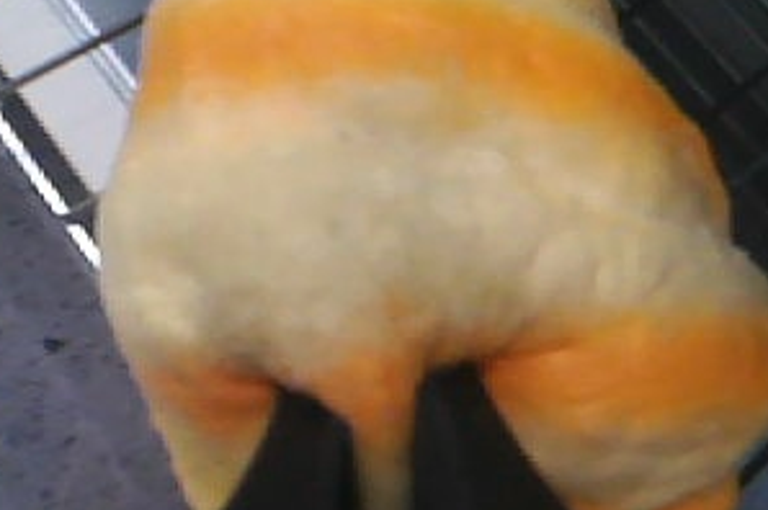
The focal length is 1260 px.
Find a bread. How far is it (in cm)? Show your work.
Pixel: (411, 140)
Opposite edges: (120, 344), (626, 52)
Apparent size = sqrt((626 - 120)^2 + (344 - 52)^2) = 584 px
True size ≈ 5.4 cm
Distance from the camera = focal length * true size / apparent size = 1260 * 5.4 / 584 = 11.7 cm
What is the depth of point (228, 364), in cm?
10.6
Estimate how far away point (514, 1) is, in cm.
11.7
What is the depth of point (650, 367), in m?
0.11
